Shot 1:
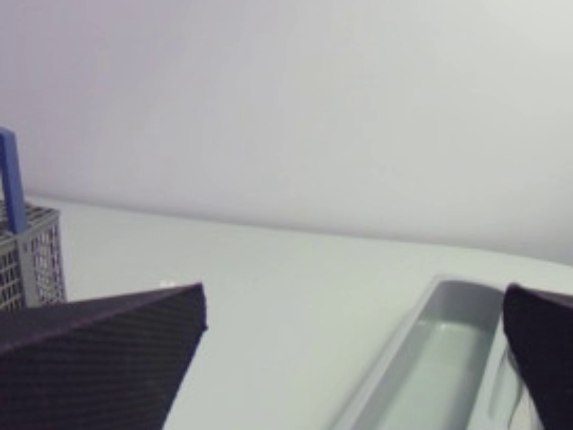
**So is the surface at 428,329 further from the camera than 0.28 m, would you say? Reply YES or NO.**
YES.

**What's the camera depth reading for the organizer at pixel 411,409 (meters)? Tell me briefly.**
Its depth is about 0.373 m.

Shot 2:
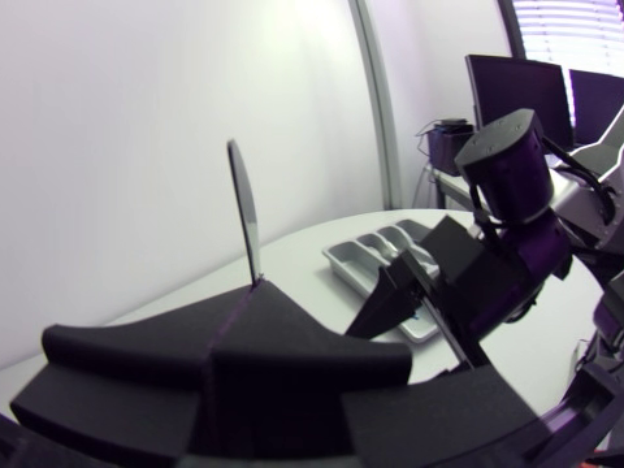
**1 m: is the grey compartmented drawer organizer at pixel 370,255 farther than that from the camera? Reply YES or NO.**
NO.

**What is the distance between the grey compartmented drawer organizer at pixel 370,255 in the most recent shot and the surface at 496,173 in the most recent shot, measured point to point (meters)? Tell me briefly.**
Around 0.521 m, point to point.

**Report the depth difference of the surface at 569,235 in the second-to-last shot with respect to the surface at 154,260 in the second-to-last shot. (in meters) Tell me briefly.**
The gap is 0.101 m.

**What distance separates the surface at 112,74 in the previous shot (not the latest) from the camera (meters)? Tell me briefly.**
Estimated at 0.822 m.

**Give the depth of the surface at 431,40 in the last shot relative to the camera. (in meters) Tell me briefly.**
The depth is 1.677 m.

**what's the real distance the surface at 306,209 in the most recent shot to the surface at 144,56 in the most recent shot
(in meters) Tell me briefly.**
They're about 0.742 m apart.

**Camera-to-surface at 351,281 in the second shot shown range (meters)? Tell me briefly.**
About 0.622 m from the camera.

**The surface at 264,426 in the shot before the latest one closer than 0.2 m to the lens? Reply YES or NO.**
NO.

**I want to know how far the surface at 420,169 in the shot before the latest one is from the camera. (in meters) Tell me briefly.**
That's 0.781 m.

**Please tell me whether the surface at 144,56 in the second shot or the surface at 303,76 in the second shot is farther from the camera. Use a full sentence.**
My answer is the surface at 303,76 in the second shot.

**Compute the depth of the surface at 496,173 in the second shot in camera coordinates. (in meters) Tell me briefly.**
Maybe 0.160 m.

